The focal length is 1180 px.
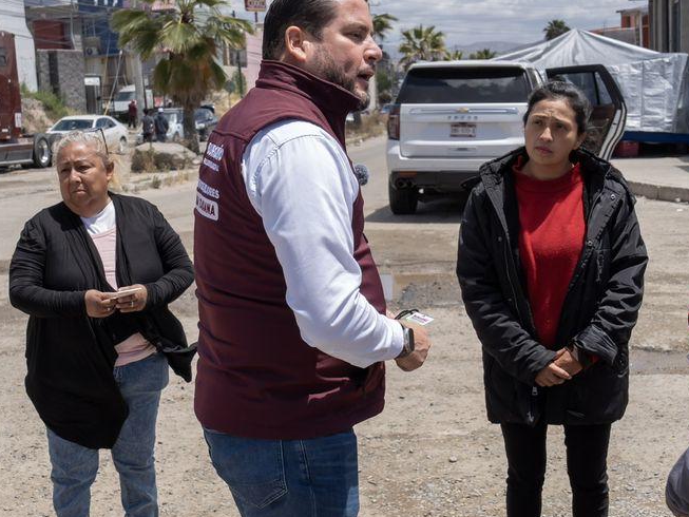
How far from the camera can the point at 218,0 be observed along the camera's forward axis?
32036mm

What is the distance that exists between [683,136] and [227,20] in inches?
499

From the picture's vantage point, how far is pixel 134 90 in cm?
5743

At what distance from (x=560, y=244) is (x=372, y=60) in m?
1.40

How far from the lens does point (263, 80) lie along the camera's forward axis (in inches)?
107

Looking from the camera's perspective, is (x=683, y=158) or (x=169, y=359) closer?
(x=169, y=359)

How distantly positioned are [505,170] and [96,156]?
1.49 meters

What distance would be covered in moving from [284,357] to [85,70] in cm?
7254

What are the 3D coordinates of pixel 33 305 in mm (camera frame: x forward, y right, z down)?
(4196, -1115, 169)

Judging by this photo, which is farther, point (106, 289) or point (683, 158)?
point (683, 158)

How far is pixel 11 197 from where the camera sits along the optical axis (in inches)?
882

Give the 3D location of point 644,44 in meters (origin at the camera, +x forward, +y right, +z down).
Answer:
(52.59, 12.96, -9.16)

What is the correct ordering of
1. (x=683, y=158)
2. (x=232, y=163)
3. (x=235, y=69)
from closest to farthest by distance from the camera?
(x=232, y=163) → (x=683, y=158) → (x=235, y=69)

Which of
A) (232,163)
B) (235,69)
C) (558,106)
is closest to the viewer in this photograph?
(232,163)

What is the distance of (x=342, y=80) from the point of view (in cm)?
271

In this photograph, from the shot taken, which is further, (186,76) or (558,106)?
(186,76)

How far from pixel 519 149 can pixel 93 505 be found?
2731 mm

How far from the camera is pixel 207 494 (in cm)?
546

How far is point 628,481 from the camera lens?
217 inches

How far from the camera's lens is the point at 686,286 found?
10416 millimetres

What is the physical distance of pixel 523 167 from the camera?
13.3 ft

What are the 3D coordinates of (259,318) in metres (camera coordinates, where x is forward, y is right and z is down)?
(2.65, -0.19, 0.14)

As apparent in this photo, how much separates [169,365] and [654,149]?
2339 cm
